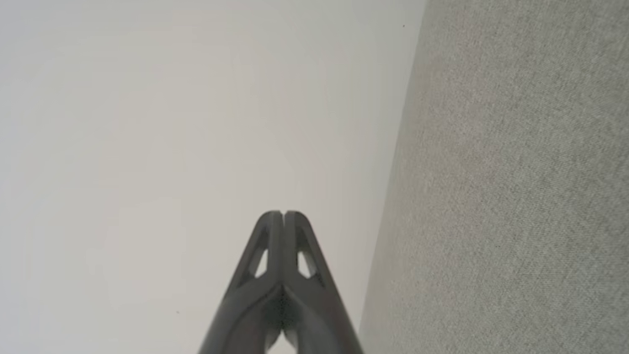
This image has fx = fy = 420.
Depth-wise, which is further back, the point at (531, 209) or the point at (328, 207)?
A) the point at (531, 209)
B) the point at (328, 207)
B

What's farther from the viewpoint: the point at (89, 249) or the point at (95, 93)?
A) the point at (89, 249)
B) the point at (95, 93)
A

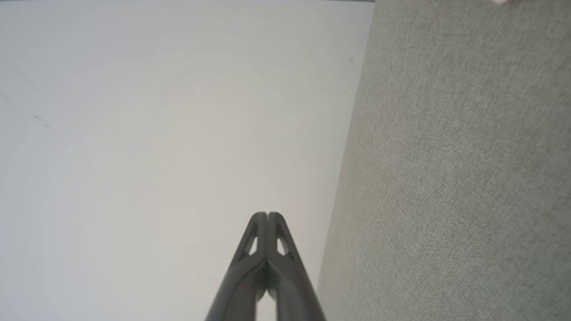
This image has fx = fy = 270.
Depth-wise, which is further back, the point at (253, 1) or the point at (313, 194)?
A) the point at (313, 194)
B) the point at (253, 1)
A

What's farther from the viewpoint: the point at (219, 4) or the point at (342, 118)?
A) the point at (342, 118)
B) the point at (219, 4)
A

